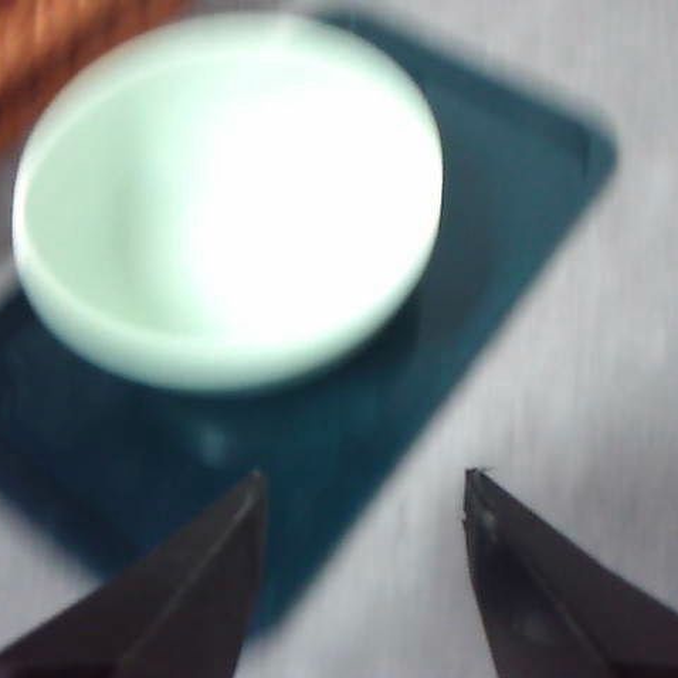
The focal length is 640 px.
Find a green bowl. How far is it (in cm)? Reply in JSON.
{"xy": [229, 197], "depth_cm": 25.1}
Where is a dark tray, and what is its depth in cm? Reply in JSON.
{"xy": [109, 460], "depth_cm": 22.4}
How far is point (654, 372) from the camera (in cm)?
23.8
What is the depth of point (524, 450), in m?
0.227
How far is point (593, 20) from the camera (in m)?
0.308
